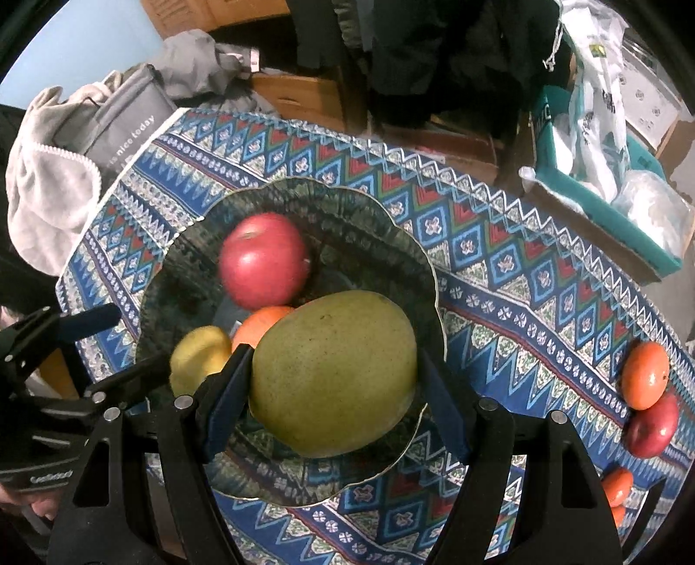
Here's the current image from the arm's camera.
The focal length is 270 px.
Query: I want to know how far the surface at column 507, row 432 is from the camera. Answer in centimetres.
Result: Estimated at 5.6 cm.
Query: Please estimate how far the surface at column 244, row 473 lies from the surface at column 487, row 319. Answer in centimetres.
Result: The distance is about 22.8 cm.
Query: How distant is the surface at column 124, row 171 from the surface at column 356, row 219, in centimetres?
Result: 39.9 cm
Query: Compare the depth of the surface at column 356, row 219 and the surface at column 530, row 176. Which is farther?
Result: It would be the surface at column 530, row 176.
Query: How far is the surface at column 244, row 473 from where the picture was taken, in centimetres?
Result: Looks like 17.0 cm.
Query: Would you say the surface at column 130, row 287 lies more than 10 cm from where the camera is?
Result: yes
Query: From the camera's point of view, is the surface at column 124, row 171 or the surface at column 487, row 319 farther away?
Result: the surface at column 124, row 171
